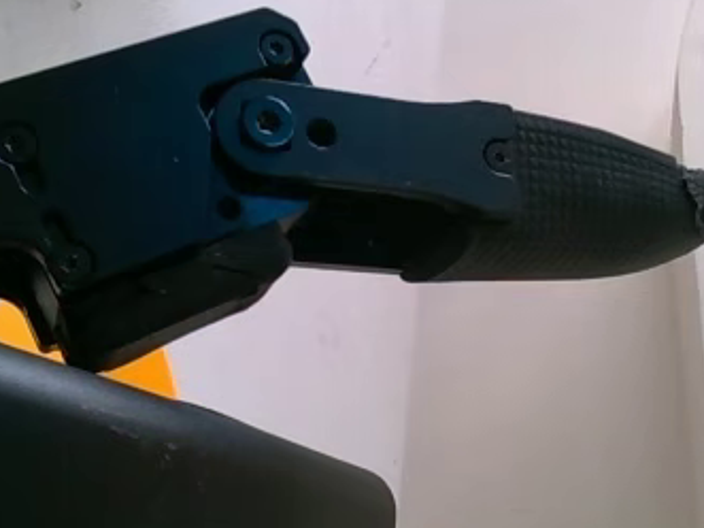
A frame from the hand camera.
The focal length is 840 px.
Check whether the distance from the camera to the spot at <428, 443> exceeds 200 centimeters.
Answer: no
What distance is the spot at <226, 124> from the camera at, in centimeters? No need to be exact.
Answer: about 9 centimeters
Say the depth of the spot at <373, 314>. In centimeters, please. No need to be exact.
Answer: about 62 centimeters
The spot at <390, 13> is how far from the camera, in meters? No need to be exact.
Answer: about 0.71 meters
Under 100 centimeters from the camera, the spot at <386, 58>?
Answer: yes
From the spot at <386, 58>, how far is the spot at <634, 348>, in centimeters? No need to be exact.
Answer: about 40 centimeters
